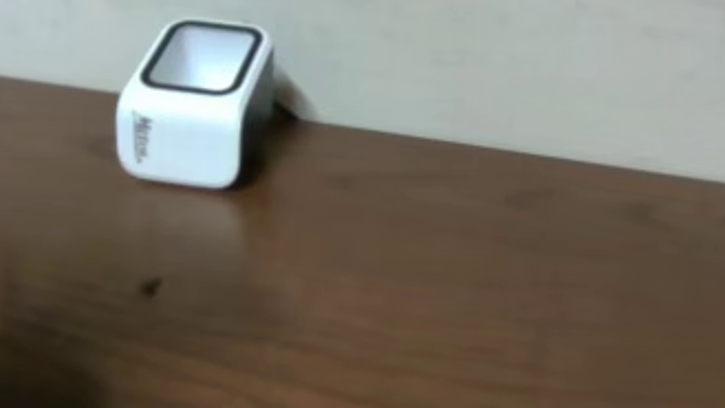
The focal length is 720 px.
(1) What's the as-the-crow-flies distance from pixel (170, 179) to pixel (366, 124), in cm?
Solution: ~18.5 cm
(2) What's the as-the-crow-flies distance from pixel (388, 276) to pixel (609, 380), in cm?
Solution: ~14.1 cm
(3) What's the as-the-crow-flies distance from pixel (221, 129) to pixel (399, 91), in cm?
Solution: ~17.7 cm
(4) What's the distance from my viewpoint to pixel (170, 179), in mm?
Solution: About 515 mm.
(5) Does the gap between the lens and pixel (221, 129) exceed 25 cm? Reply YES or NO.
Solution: YES.
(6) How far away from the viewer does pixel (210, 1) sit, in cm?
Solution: I'd say 61.2 cm.
